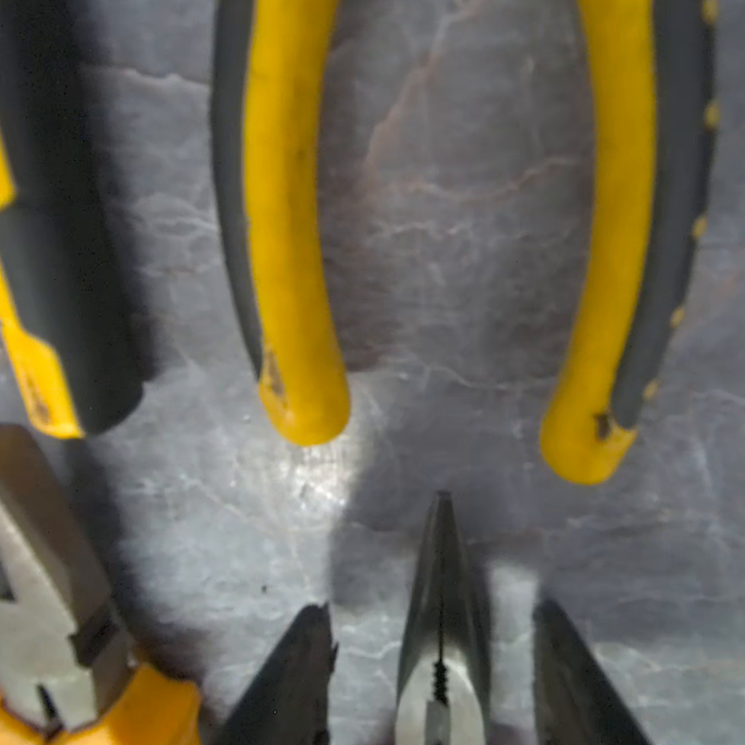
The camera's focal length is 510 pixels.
How far is the pliers @ [647, 43] from the end of the gripper fingers?
Answer:
About 4 inches from the pliers @ [647, 43].
